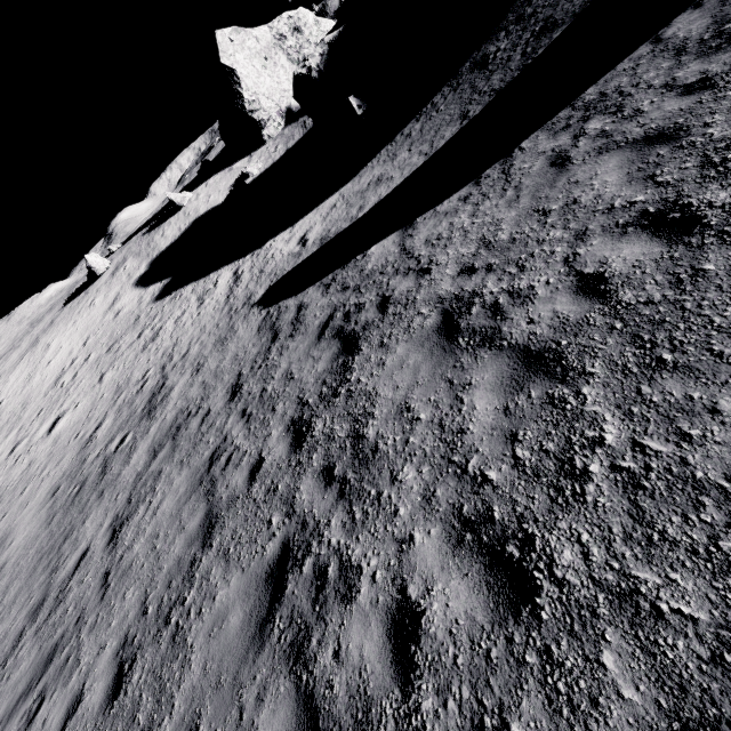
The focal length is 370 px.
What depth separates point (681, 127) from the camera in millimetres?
5078

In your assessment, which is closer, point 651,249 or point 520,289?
point 651,249

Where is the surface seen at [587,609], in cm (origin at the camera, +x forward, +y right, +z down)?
(243, 148, 162)

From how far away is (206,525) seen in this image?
6301mm

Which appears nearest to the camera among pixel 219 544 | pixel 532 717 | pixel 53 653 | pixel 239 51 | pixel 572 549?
pixel 532 717

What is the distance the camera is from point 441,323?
19.1 ft

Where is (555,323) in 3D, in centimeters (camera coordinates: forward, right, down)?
(427, 222, -49)

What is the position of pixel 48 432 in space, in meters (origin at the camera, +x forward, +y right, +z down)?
(17.81, -15.45, 3.26)

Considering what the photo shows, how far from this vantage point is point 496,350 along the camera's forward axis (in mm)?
4621

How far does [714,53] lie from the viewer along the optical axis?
5664 millimetres

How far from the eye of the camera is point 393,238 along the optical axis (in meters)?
10.1

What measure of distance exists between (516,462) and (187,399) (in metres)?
10.8

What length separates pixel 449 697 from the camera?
261 centimetres

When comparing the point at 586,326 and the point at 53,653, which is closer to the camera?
the point at 586,326

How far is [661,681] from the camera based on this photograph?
2029 mm

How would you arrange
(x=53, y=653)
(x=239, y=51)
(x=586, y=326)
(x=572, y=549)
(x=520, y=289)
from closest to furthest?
(x=572, y=549) < (x=586, y=326) < (x=520, y=289) < (x=53, y=653) < (x=239, y=51)

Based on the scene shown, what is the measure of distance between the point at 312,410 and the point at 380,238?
6258mm

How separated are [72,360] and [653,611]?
29.7 m

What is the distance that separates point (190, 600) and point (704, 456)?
6.22m

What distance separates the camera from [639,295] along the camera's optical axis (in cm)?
378

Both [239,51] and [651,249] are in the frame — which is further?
[239,51]

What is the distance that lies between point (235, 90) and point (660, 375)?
121ft

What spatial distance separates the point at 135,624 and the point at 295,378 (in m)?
4.89
